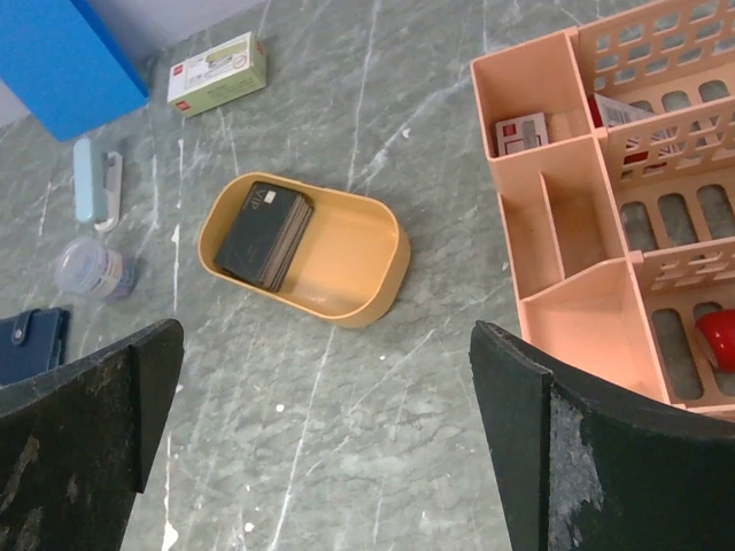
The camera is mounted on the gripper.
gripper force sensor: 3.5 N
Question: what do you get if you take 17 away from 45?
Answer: 45 minus 17 is 28.

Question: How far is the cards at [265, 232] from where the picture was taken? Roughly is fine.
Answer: Maybe 43 centimeters.

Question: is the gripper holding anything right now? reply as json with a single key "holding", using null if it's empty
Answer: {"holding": null}

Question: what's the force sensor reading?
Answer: 3.5 N

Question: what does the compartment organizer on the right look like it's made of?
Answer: molded plastic

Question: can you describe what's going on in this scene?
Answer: two dark gripper jaws are open above a grey marbled surface, with a yellow-orange oval container holding a stack of black cards ahead of them. a pinkish-orange organizer with several compartments sits on the right, with a few small things inside. on the left there's a small green and white box, a light blue item, a clear round container, a dark blue wallet-like item and part of something bright blue.

